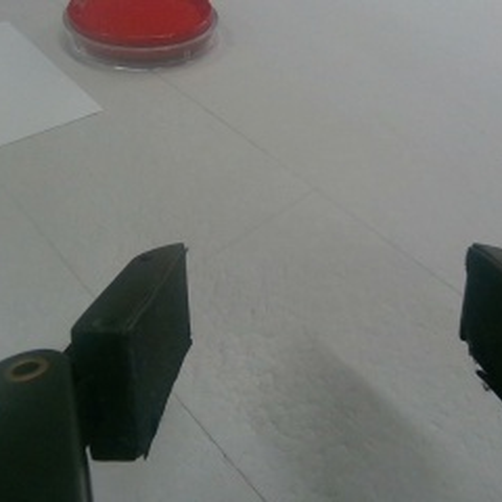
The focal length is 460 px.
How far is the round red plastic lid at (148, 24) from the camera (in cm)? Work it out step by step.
Real size ~ 7.0 cm
Endpoints: (72, 24), (212, 24)
Apparent size = 212 - 72 = 140 px
Depth = focal length * real size / apparent size = 460 * 7.0 / 140 = 23.0 cm
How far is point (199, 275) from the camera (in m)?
0.151
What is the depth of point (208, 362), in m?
0.132
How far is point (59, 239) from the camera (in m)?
0.155
